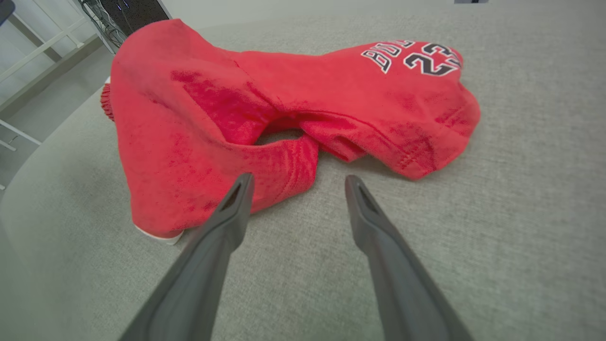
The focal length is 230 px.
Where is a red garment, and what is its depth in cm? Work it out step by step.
Location: (375, 98)
Endpoints: (118, 140), (461, 59)
Size in the image = √((461 - 118)² + (140 - 59)²) = 352 px
Actual size ≈ 22.7 cm
Distance from the camera = focal length · actual size / size in the image = 230 · 22.7 / 352 = 14.8 cm
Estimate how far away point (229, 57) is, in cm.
16.8
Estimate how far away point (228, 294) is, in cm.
13.2
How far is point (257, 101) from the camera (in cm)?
14.0
